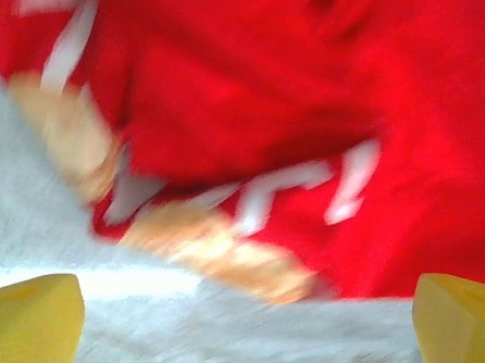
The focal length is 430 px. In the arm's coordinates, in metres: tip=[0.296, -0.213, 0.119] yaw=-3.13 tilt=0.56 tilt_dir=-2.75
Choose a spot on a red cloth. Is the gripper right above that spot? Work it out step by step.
Red cloth: at (287, 17)
Spot straight below the gripper: (118, 161)
Gap right in the picture ≈ 0.094 m
Gap up in the picture ≈ 0.062 m
Picture right, in the arm's axes = (cos(yaw), sin(yaw)) = (cos(-3.13), sin(-3.13)) = (-1.000, -0.012)
Picture up, in the arm's axes = (-sin(yaw), cos(yaw)) = (0.012, -1.000)
Move = gap right × picture right + gap up × picture up = 0.094 × (-1.000, -0.012) + 0.062 × (0.012, -1.000) = (-0.093, -0.063) m
Target = tip + move = (0.296, -0.213) + (-0.093, -0.063) = (0.203, -0.276) m
Length of the move = √((-0.093)² + (-0.063)²) = 0.112 m
Lined up (within 0.02 m)? 0.112 ≥ 0.02, so no
